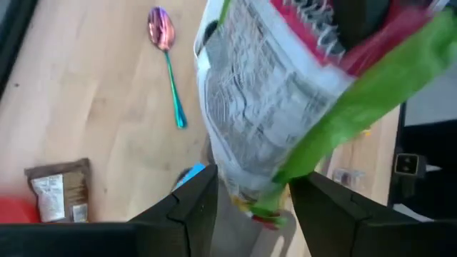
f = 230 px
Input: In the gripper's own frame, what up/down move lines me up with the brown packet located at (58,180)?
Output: 12.0 centimetres down
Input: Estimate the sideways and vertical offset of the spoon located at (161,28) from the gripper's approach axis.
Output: 12.4 centimetres to the left and 8.4 centimetres up
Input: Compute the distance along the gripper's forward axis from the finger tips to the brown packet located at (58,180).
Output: 18.1 centimetres
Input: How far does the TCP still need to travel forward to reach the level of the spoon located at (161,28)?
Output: 31.0 centimetres
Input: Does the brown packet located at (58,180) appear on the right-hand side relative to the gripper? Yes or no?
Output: no
